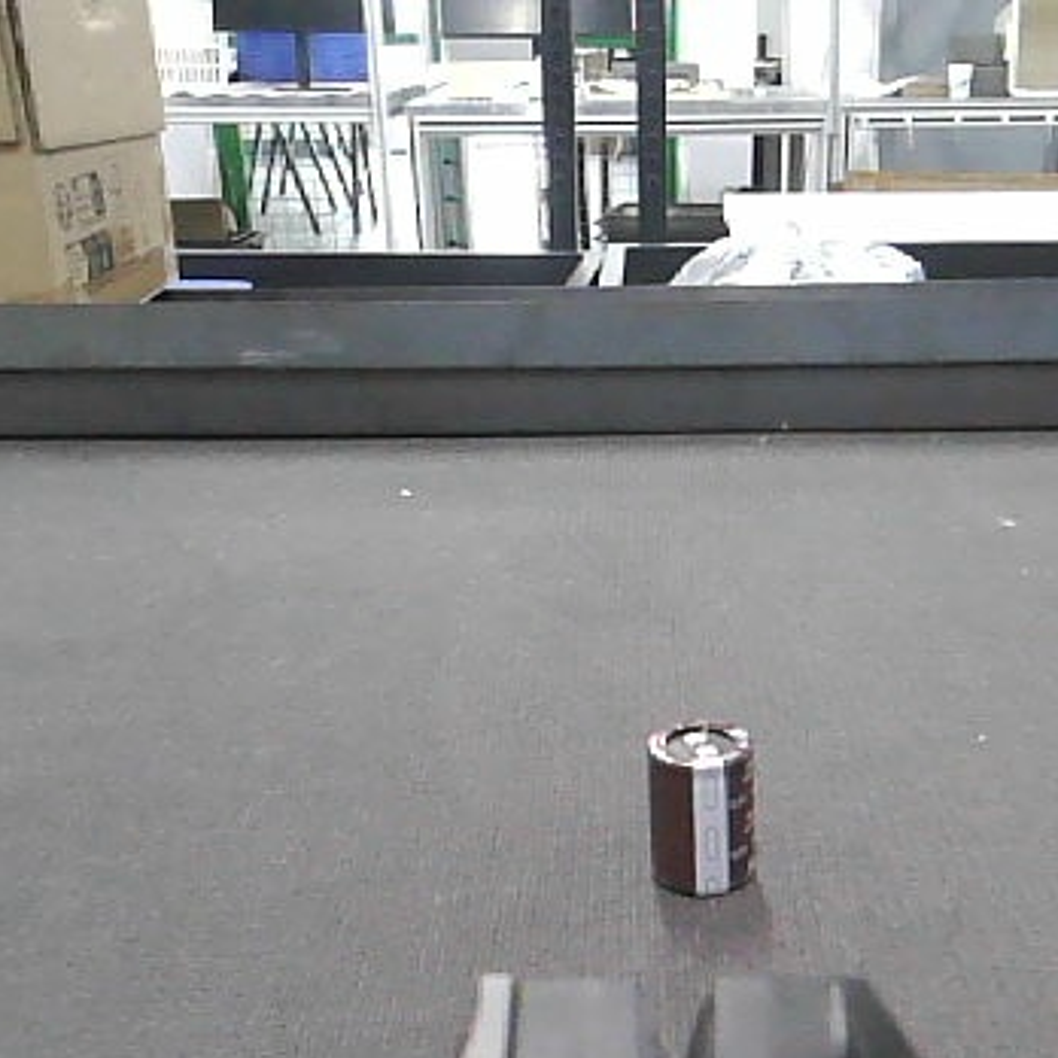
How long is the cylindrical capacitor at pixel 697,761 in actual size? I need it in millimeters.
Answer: 49
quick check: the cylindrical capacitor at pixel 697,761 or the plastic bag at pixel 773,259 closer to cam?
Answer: cylindrical capacitor
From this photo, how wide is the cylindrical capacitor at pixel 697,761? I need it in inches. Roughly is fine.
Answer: 1
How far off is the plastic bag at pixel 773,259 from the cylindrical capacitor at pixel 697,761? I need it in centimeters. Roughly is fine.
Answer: 130
